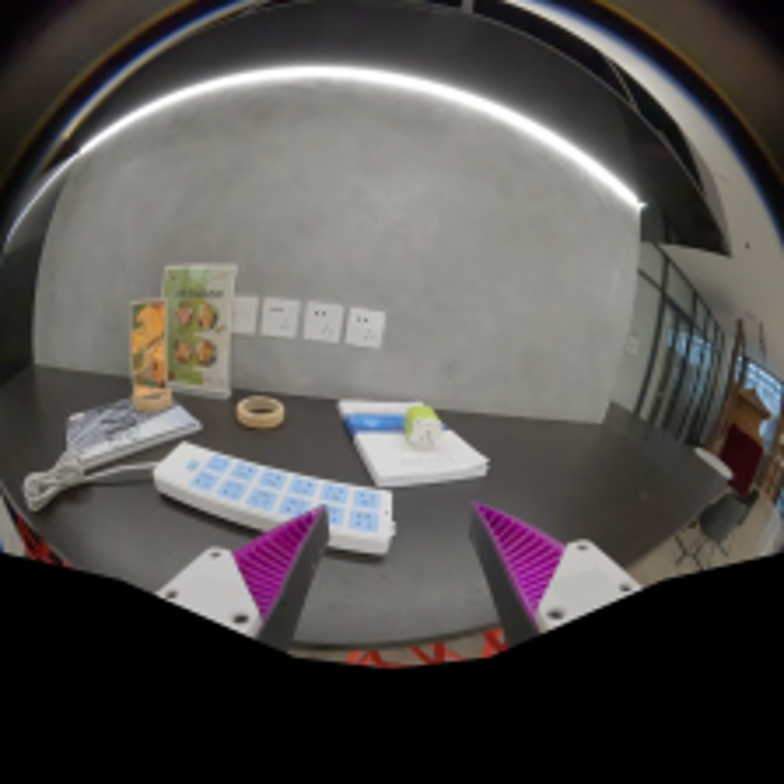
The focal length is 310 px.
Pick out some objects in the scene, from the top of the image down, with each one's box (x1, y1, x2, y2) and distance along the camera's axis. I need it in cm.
1. white wall socket: [231, 294, 259, 336], 65.2 cm
2. white wall socket: [262, 298, 301, 340], 66.9 cm
3. white wall socket: [304, 301, 343, 343], 69.3 cm
4. white wall socket: [346, 308, 385, 350], 71.8 cm
5. beige tape roll: [133, 388, 175, 413], 47.4 cm
6. beige tape roll: [238, 396, 284, 430], 61.4 cm
7. white book: [340, 399, 490, 486], 60.8 cm
8. green and white plug: [406, 406, 441, 452], 54.8 cm
9. white power strip: [154, 441, 396, 553], 33.5 cm

